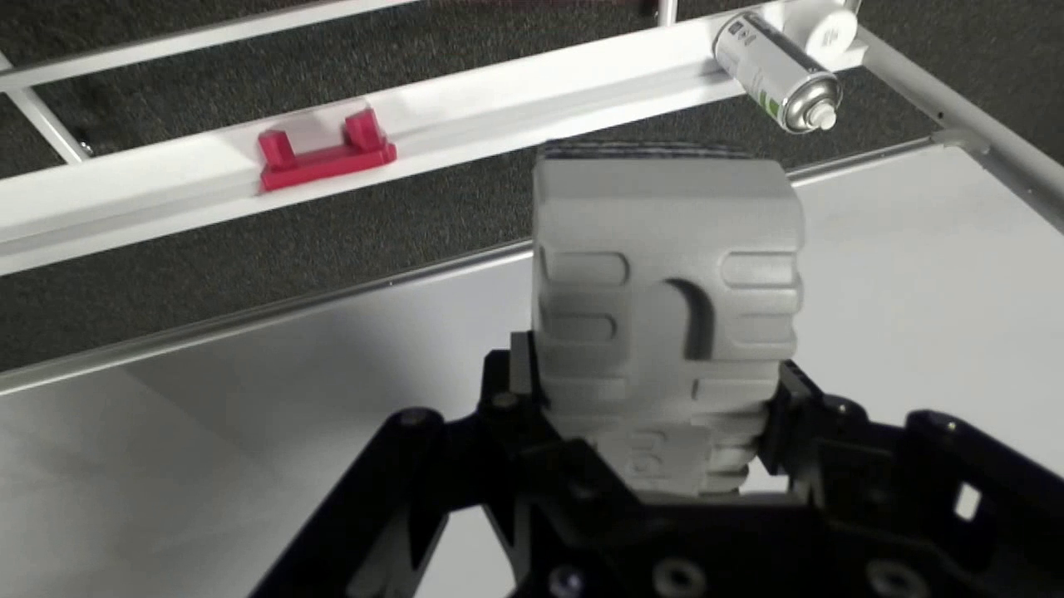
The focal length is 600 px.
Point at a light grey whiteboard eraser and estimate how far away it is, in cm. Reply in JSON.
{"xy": [665, 219], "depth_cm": 12.3}
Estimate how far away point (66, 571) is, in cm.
42.3
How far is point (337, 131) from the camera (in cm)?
70.0
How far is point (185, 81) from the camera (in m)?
1.392
